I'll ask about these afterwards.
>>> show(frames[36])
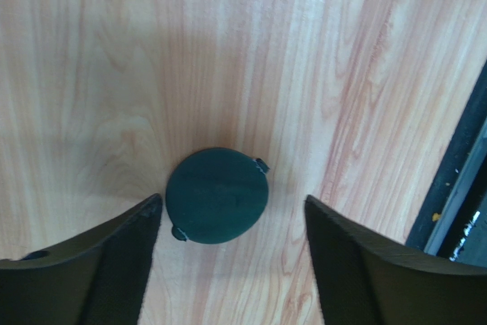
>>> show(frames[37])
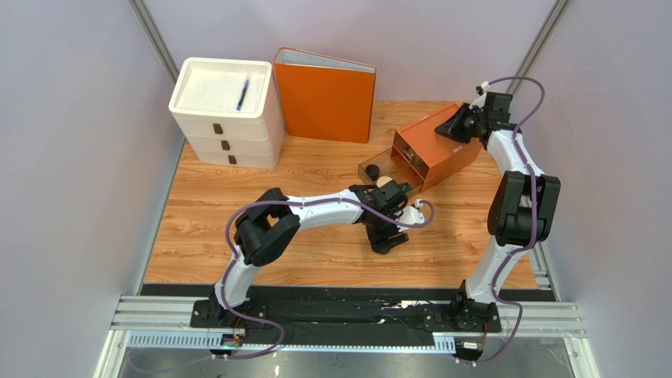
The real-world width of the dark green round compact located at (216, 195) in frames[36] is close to 5 cm.
